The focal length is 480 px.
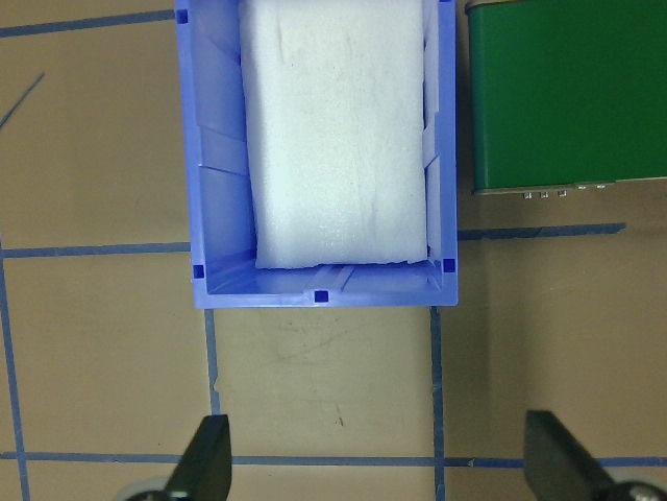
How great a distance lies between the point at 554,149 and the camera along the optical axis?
397mm

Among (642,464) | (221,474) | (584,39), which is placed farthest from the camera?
(642,464)

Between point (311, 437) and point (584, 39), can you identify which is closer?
point (584, 39)

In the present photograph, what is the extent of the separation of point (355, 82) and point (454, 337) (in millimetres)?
269

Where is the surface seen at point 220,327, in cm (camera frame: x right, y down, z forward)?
(-12.5, 8.0, 52.0)

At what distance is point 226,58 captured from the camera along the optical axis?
0.42 metres

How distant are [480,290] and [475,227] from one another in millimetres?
64

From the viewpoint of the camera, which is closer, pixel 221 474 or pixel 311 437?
pixel 221 474

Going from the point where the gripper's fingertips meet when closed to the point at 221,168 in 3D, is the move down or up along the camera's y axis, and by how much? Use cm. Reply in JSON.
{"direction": "up", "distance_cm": 12.7}

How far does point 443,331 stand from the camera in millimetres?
495

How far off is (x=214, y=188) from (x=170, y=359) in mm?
235

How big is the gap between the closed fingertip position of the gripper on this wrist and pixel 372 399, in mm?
363

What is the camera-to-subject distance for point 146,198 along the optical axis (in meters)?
0.52

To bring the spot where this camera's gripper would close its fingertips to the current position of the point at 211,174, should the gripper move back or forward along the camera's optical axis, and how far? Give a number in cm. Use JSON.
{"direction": "forward", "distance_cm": 22.3}

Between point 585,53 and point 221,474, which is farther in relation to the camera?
point 585,53

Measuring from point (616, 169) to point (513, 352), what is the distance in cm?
20.0

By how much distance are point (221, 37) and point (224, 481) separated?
14.90 inches

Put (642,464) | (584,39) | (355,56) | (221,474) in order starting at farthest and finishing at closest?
1. (642,464)
2. (355,56)
3. (584,39)
4. (221,474)

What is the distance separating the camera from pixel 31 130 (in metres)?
0.52

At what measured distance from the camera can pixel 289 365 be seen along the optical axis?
516 mm

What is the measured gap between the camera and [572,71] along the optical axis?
0.39 m

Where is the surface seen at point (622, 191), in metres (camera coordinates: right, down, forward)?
(0.275, -0.058, 0.463)

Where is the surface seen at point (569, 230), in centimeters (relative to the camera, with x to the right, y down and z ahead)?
(22.8, -2.2, 47.2)

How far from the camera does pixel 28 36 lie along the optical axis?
511 millimetres

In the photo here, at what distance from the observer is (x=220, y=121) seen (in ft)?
1.33

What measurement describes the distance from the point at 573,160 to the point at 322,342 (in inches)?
11.52

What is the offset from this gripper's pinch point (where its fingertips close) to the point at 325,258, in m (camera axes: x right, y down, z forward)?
(-0.023, -0.052, 0.303)
